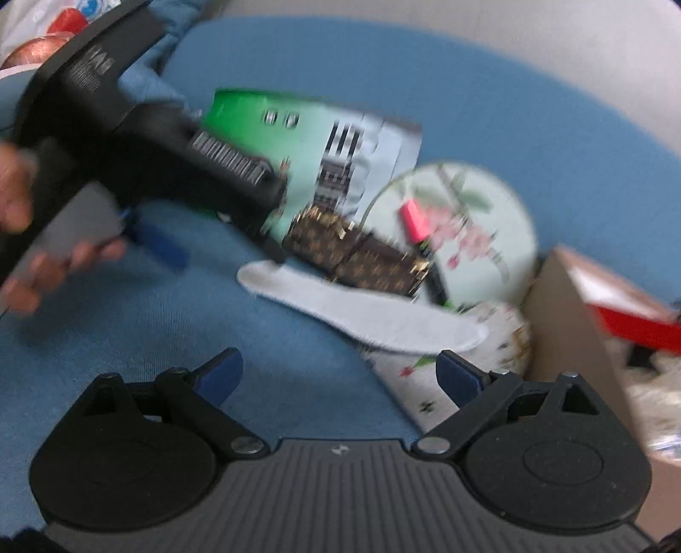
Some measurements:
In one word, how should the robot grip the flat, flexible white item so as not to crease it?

Gently

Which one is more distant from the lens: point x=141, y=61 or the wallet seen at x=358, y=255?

point x=141, y=61

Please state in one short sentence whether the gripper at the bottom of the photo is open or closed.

The gripper is open.

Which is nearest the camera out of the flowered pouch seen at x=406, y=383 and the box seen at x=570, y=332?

box

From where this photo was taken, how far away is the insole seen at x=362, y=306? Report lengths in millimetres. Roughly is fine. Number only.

251

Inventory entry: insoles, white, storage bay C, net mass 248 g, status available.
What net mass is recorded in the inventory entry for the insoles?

A net mass of 248 g

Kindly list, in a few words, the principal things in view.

Insole, wallet, pen, floral items, packaging, box, hand-held device

